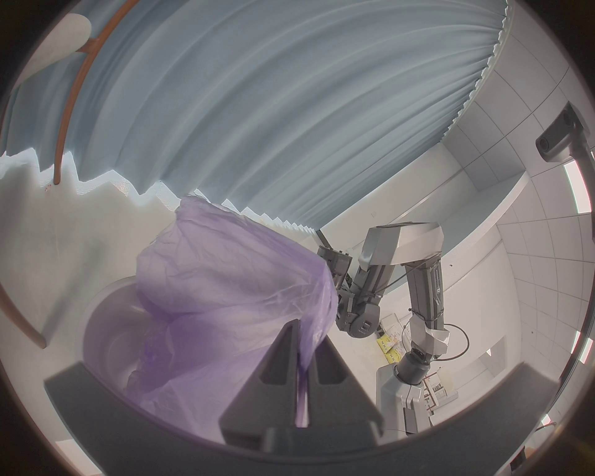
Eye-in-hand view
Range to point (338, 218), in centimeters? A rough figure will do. Somewhere near 244cm.
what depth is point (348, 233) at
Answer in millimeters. About 2428mm.
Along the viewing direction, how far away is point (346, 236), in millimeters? 2443mm.
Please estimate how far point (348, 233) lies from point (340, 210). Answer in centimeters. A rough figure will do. Close to 42cm.
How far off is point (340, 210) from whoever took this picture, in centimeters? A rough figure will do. The depth is 222cm.
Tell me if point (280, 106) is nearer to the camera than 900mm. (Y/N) Y
